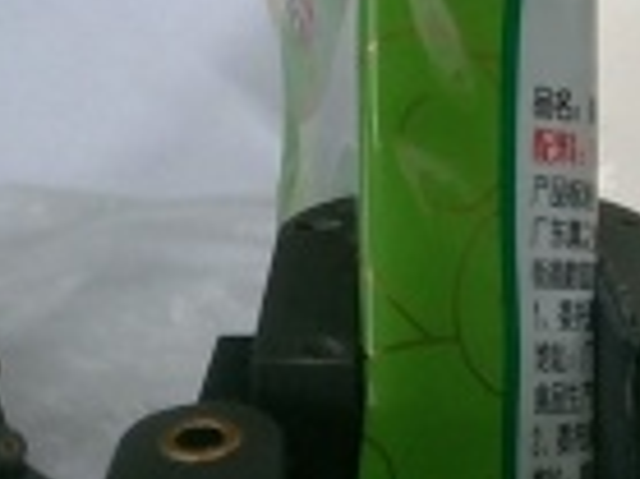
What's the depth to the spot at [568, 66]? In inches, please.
Depth: 3.2 inches.
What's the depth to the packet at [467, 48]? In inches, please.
Depth: 3.1 inches.
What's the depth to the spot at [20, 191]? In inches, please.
Depth: 13.9 inches.
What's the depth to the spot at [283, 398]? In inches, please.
Depth: 3.1 inches.
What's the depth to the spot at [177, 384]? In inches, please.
Depth: 11.6 inches.
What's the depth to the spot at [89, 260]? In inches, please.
Depth: 12.9 inches.
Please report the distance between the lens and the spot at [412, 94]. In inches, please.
About 3.1 inches.
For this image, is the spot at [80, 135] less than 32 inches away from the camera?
Yes
